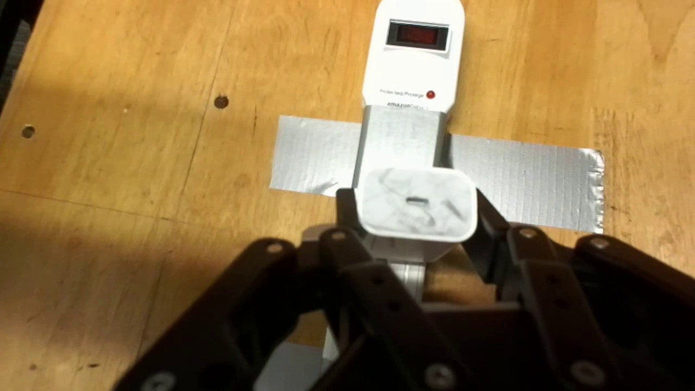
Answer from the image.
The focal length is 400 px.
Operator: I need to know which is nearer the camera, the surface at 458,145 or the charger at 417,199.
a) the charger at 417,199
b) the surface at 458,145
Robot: a) the charger at 417,199
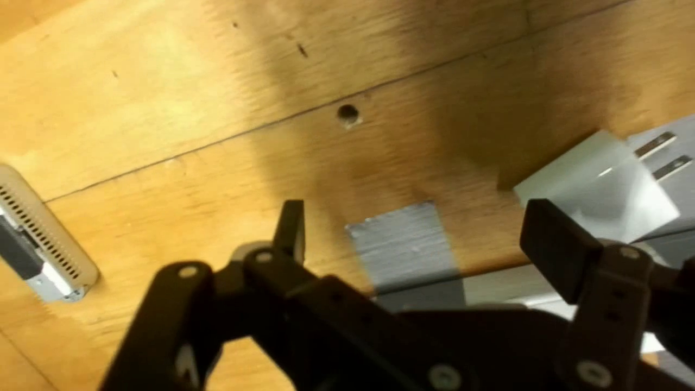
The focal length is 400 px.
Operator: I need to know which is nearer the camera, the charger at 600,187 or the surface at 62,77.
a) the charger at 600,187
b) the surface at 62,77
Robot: a) the charger at 600,187
